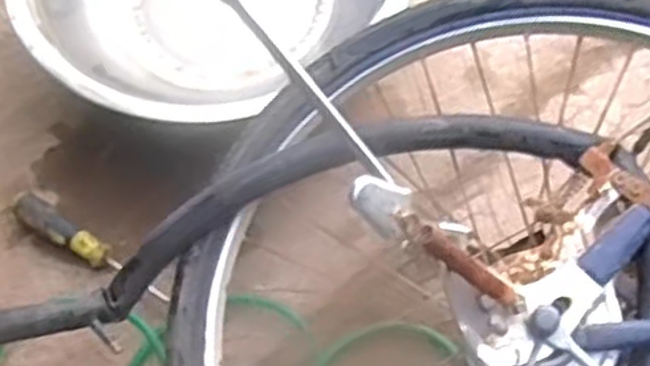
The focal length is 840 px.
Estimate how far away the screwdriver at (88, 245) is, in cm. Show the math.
Edge pixels: (22, 193), (166, 304)
Real size across the line of sight ~ 16.1 cm
Apparent size = sqrt((166 - 22)**2 + (304 - 193)**2) = 182 px
Depth = focal length * real size / apparent size = 840 * 16.1 / 182 = 74.3 cm
